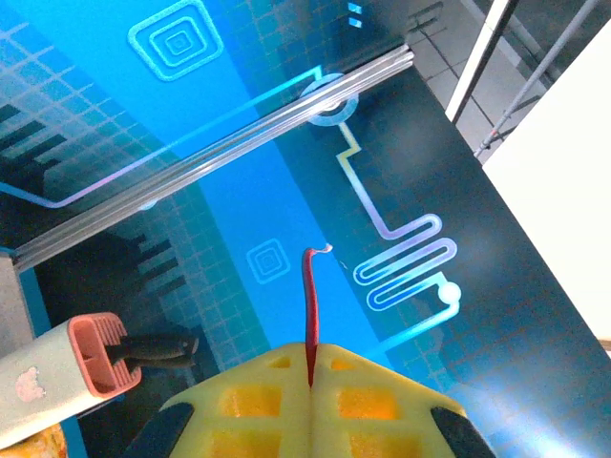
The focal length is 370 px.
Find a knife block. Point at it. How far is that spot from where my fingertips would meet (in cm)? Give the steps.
Where the fingertips would meet: pixel (310, 364), depth ≈ 9.3 cm
Knife block: pixel (62, 374), depth ≈ 51.9 cm
Ahead = object depth − fingertip depth = 51.9 − 9.3 = 42.6 cm
Right of the fingertips ≈ -34.4 cm
Down from the fingertips ≈ 17.2 cm
Total distance = √(ahead² + right² + down²) = √(42.6² + (-34.4)² + 17.2²) = 57.4 cm
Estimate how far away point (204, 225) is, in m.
0.782
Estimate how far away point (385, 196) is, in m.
0.735
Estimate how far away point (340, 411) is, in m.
0.063
